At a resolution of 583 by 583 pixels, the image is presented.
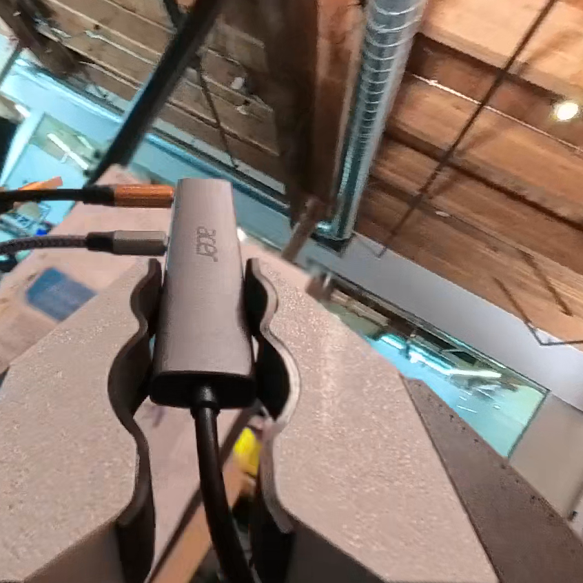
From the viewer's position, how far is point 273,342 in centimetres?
10.3

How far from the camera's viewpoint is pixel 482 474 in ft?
0.264

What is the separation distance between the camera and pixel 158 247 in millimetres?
159

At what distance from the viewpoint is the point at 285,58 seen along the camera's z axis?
3806 mm

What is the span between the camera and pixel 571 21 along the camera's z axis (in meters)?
3.295

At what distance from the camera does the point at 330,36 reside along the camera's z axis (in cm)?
356.6

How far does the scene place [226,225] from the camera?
0.157 metres

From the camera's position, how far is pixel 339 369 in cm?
9.7
